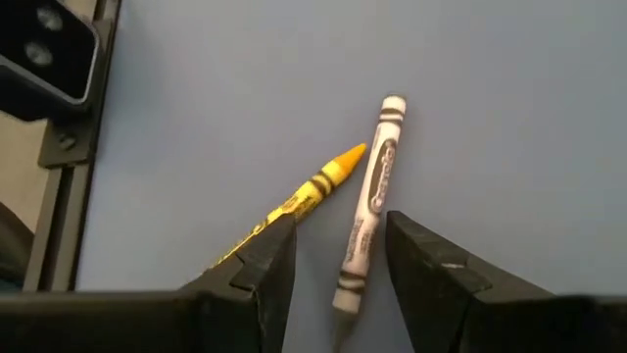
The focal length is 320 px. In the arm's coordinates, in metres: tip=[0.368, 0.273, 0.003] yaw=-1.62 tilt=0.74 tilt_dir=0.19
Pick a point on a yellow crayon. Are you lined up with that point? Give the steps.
Yellow crayon: at (314, 190)
Spot straight below the gripper: (343, 230)
Gap right in the image ~ -0.009 m
Gap up in the image ~ 0.014 m
Image right, in the arm's axes = (cos(yaw), sin(yaw)) = (cos(-1.62), sin(-1.62)) = (-0.049, -0.999)
Image up, in the arm's axes = (-sin(yaw), cos(yaw)) = (0.999, -0.049)
Move = gap right * image right + gap up * image up = -0.009 * (-0.049, -0.999) + 0.014 * (0.999, -0.049) = (0.014, 0.008) m
New position = tip + move = (0.368, 0.273) + (0.014, 0.008) = (0.382, 0.281) m
Distance to move = sqrt(0.014**2 + 0.008**2) = 0.016 m
Lined up (within 0.02 m)? 0.016 < 0.02, so yes
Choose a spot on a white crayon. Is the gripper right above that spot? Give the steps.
White crayon: at (351, 283)
Spot straight below the gripper: (343, 230)
Gap right in the image ~ 0.003 m
Gap up in the image ~ -0.018 m
Image right, in the arm's axes = (cos(yaw), sin(yaw)) = (cos(-1.62), sin(-1.62)) = (-0.049, -0.999)
Image up, in the arm's axes = (-sin(yaw), cos(yaw)) = (0.999, -0.049)
Move = gap right * image right + gap up * image up = 0.003 * (-0.049, -0.999) + (-0.018) * (0.999, -0.049) = (-0.018, -0.002) m
New position = tip + move = (0.368, 0.273) + (-0.018, -0.002) = (0.350, 0.271) m
Distance to move = sqrt((-0.018)**2 + (-0.002)**2) = 0.018 m
Lined up (within 0.02 m)? 0.018 < 0.02, so yes
